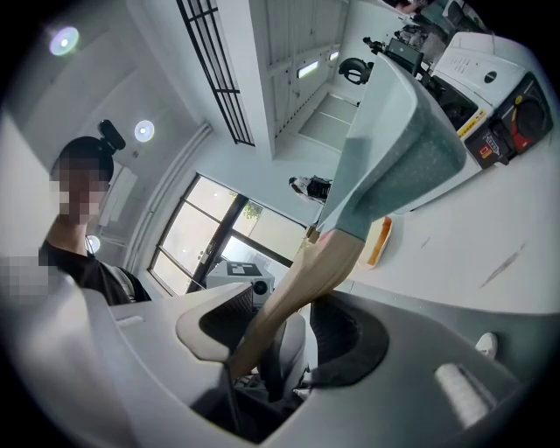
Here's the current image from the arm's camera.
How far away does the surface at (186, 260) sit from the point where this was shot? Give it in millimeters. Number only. 2955
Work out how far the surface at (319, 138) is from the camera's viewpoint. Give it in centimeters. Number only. 328.6
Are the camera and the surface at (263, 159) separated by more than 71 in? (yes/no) Yes
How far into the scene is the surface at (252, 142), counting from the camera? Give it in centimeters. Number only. 305.6
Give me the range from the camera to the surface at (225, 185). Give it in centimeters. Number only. 312.2
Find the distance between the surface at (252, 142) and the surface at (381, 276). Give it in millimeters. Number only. 3689
